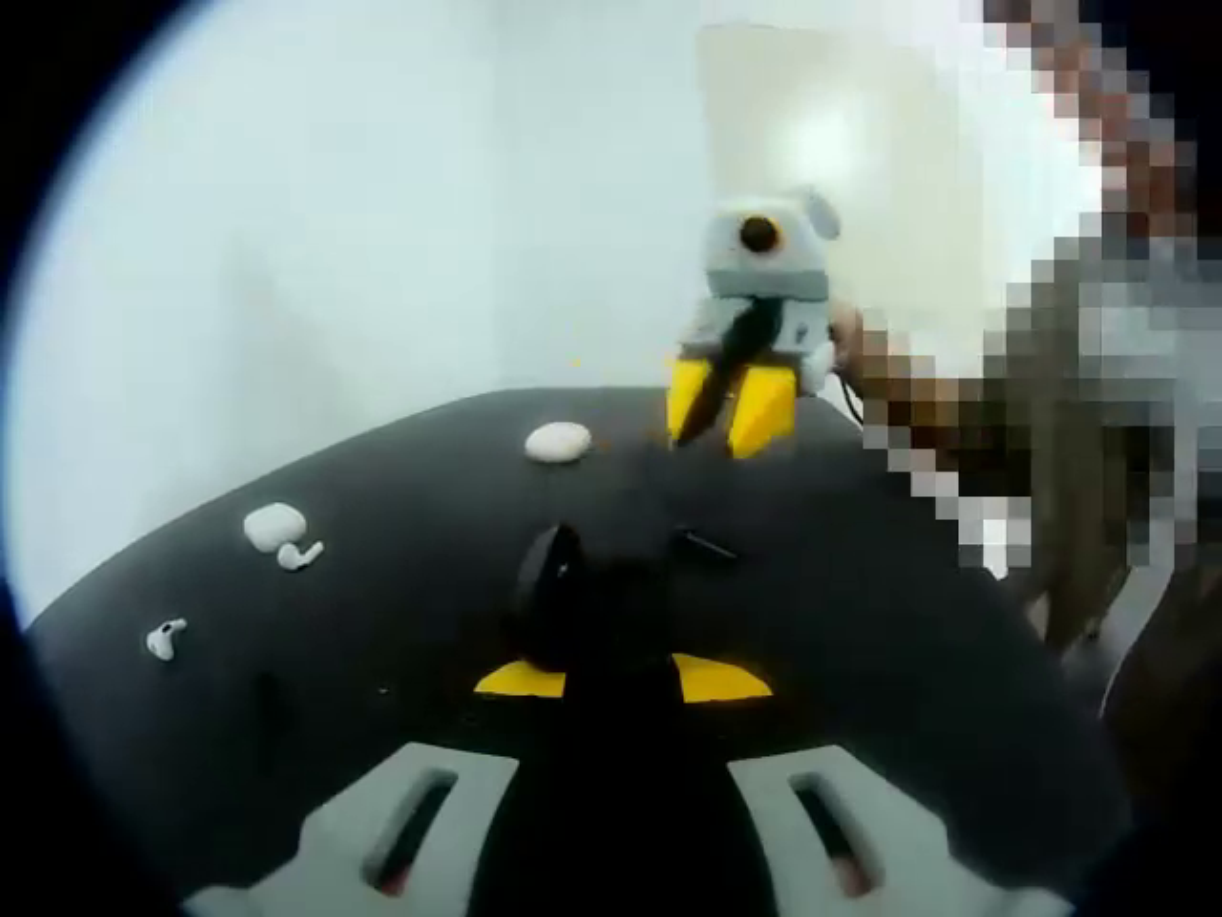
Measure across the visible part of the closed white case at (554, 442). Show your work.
Actual size ≈ 5.7 cm
Endpoints: (526, 442), (590, 442)
Size in the image = 590 - 526 = 64 px
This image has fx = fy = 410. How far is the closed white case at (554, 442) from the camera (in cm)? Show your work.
Depth = focal length * actual size / size in the image = 410 * 5.7 / 64 = 36.5 cm
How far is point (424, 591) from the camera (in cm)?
16.1
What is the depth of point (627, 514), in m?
0.231
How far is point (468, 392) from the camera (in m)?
0.780
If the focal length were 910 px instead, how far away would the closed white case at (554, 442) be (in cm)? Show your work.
Depth = focal length * actual size / size in the image = 910 * 5.7 / 64 = 81.0 cm
